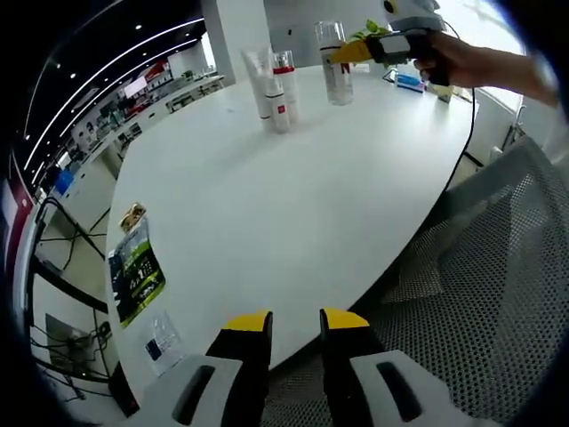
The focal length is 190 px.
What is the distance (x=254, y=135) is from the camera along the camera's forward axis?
0.341 meters

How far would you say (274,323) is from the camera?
5.70 inches

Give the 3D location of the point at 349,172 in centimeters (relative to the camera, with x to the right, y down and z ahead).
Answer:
(7.8, -7.2, 24.3)

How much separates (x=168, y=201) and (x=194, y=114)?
0.533m

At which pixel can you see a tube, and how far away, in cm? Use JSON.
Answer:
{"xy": [260, 82], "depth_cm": 26.0}

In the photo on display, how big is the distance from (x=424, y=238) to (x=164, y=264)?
1.019ft

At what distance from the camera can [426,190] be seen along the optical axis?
0.209m

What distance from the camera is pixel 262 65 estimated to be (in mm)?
246

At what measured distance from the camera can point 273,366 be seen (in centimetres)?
12.3

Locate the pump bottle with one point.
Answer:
[330,63]

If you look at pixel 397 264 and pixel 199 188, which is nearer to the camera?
pixel 397 264

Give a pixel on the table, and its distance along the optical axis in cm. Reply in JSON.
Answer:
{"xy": [267, 204], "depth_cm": 22.5}

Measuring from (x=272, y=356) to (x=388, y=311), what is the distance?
107 mm

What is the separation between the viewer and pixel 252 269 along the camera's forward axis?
0.178 m

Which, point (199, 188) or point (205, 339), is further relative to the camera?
point (199, 188)

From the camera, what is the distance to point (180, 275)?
0.180 meters

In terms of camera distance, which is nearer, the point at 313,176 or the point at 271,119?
the point at 313,176

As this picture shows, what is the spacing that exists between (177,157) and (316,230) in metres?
0.365

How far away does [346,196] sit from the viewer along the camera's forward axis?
0.218 meters

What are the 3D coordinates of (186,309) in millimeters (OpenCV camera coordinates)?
(-110, 87, 157)
